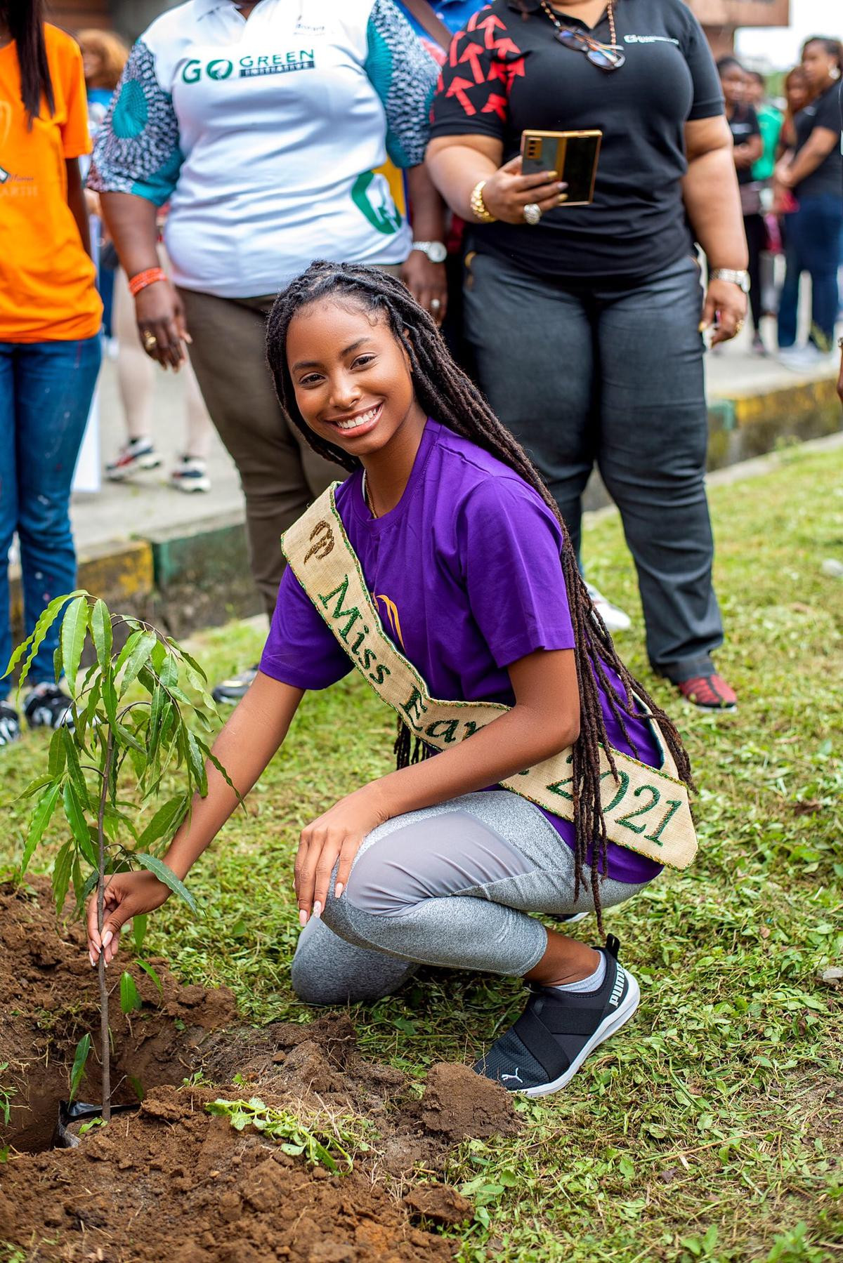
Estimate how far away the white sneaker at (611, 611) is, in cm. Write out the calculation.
Edge pixels: (585, 584), (631, 623)
True span across the view ≈ 19.0 cm
Span in the image = √((631 - 585)² + (623 - 584)²) = 60 px
Focal length ≈ 1330 px
Distance from the camera = focal length × true span / span in the image = 1330 × 19.0 / 60 = 421.2 cm
